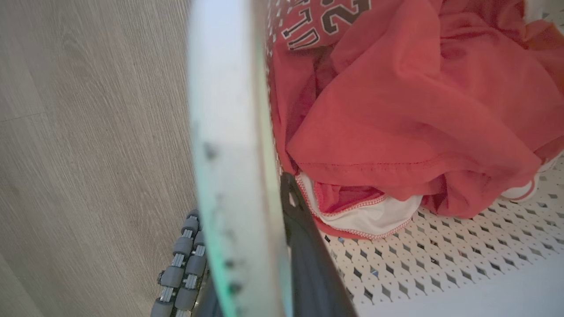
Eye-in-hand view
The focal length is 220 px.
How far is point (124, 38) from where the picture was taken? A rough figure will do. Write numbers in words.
twelve inches
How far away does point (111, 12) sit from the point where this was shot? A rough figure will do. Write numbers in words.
twelve inches
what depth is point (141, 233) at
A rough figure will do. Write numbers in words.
fifteen inches
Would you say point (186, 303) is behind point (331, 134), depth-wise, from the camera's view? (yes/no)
yes
